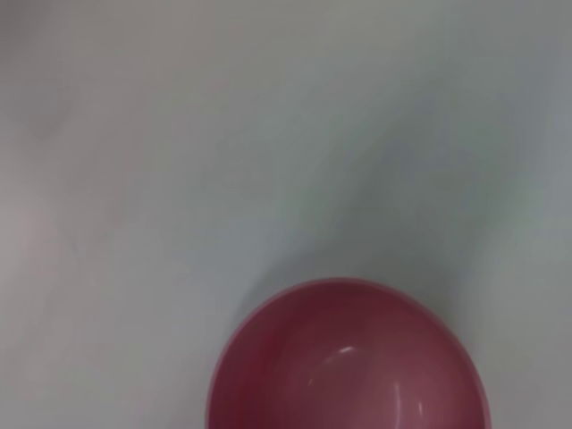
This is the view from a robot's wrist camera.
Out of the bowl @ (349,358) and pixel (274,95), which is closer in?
The bowl @ (349,358).

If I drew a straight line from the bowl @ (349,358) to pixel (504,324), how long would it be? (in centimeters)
9.6 cm.

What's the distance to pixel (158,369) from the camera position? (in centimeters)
37.5 cm.

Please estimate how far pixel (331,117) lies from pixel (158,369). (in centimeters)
20.7 cm.

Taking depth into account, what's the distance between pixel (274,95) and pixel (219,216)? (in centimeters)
9.4 cm.

